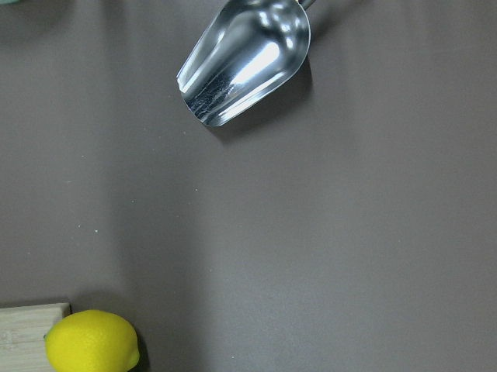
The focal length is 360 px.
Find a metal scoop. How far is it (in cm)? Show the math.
Location: (252, 48)
Edges: (210, 25), (285, 82)
Apparent size = √((285 - 210)² + (82 - 25)²) = 94 px
True size ≈ 9.4 cm
Distance = focal length × true size / apparent size = 360 × 9.4 / 94 = 36.0 cm
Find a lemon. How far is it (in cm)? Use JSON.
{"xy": [92, 340], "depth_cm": 33.4}
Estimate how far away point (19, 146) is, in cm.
40.0
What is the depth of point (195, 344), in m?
0.384
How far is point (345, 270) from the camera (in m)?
0.376
